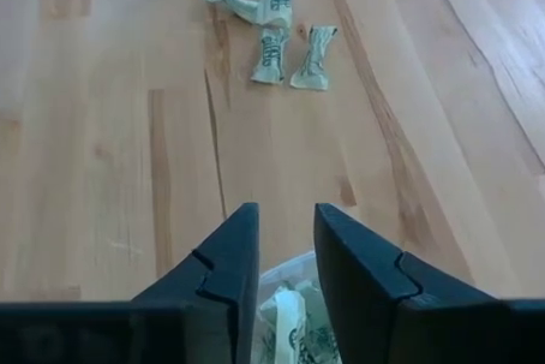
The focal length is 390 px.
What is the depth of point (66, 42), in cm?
30.7
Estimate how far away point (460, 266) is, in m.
0.24
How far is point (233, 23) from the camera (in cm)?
32.5
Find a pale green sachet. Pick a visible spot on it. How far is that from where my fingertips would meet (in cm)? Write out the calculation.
Where the fingertips would meet: at (295, 224), depth ≈ 10.9 cm
Pale green sachet: at (310, 77), depth ≈ 29.8 cm
Forward = object depth - fingertip depth = 29.8 - 10.9 = 18.9 cm
Right of the fingertips ≈ 3.0 cm
Down from the fingertips ≈ -7.9 cm
Straight-line distance = sqrt(forward^2 + right^2 + down^2) = sqrt(18.9^2 + 3.0^2 + (-7.9)^2) = 20.7 cm
